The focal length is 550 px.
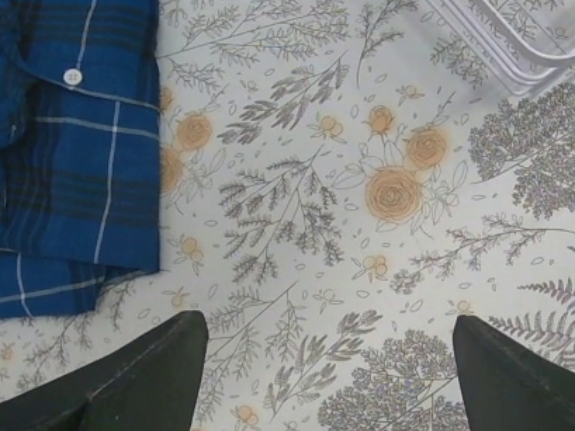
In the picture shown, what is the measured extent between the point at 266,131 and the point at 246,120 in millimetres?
18

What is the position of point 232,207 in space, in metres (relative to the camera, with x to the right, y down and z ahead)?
(-0.040, -0.006, 0.421)

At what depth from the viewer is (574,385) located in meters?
0.09

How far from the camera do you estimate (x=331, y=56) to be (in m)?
0.42

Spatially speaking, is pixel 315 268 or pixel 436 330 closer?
pixel 436 330

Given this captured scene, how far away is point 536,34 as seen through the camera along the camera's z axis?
38.5 cm

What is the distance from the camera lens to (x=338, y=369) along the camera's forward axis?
1.262 ft

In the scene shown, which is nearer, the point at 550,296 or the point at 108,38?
the point at 550,296

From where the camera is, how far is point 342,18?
421 millimetres

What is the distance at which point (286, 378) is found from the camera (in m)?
0.39

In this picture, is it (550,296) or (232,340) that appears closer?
(550,296)

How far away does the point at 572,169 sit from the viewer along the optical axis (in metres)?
0.36

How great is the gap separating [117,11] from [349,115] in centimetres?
18.8

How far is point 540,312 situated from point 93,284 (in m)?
0.32

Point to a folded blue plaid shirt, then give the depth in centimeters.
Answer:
[21, 114], 41.6 centimeters

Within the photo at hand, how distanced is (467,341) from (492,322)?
0.26 meters

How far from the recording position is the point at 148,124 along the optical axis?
1.401 ft

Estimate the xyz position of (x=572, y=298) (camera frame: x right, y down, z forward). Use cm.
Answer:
(19.2, 5.5, 35.3)
